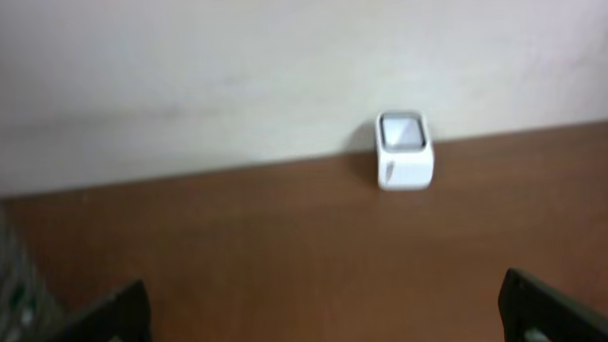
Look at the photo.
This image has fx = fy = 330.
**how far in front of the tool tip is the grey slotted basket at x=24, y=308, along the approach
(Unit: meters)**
0.144

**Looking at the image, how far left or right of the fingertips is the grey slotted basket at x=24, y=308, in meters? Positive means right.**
-0.265

